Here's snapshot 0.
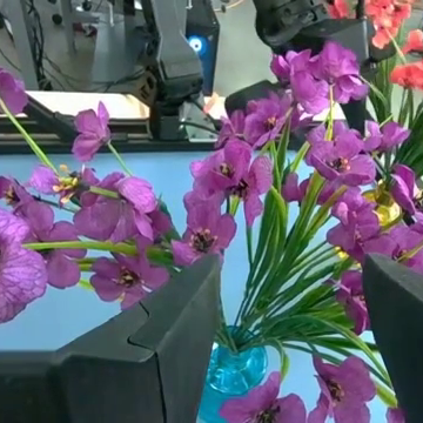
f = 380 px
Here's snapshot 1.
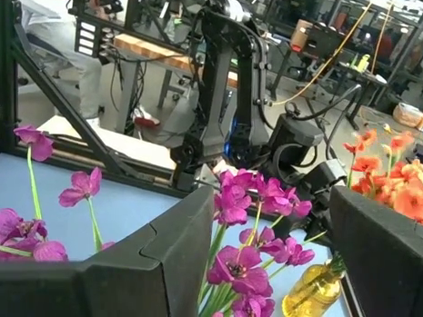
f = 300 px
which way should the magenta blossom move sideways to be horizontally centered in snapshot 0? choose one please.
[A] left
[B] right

A

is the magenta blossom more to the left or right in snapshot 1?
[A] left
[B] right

A

